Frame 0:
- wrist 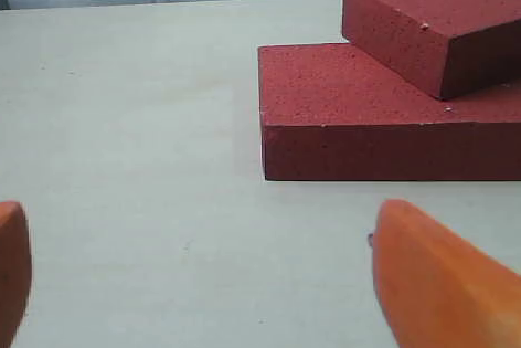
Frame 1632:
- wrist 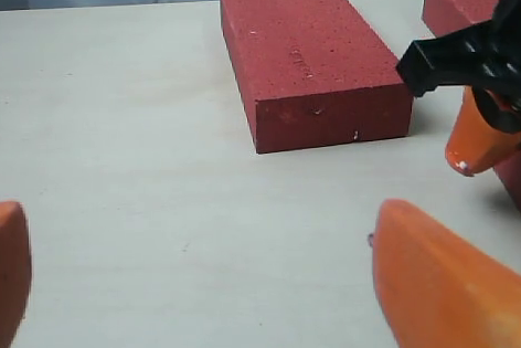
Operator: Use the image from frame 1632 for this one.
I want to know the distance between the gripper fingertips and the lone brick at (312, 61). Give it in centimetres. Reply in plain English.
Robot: Straight-line range from the fingertips to the lone brick at (312, 61): 33.7 cm.
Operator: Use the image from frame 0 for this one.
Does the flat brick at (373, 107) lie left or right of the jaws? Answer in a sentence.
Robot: For alignment with the flat brick at (373, 107), the direction of travel is right.
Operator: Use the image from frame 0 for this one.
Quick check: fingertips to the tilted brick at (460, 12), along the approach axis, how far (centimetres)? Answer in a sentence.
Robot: In the gripper's forward direction, the gap from the tips to the tilted brick at (460, 12) measures 27.3 cm.
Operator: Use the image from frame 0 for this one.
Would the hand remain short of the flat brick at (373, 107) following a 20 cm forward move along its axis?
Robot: Yes.
